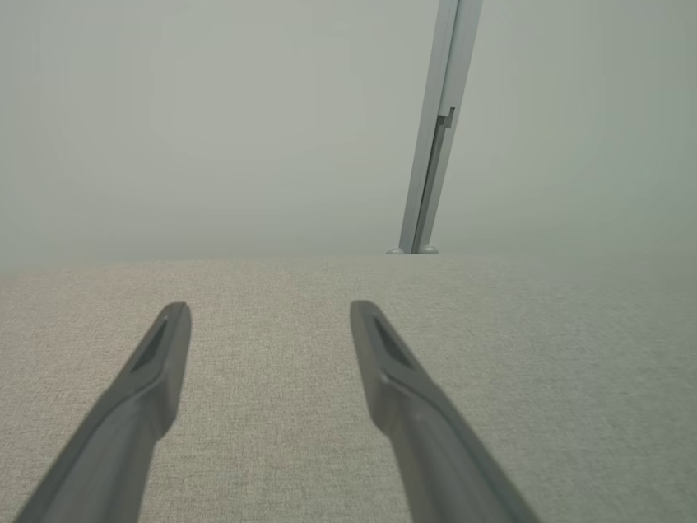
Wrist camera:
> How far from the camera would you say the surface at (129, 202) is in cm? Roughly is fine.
68 centimetres.
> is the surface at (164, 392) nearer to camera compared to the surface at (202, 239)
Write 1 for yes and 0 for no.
1
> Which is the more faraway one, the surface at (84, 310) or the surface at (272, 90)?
The surface at (272, 90).
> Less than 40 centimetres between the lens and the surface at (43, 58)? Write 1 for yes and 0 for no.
0
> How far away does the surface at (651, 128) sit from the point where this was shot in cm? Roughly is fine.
85 centimetres.
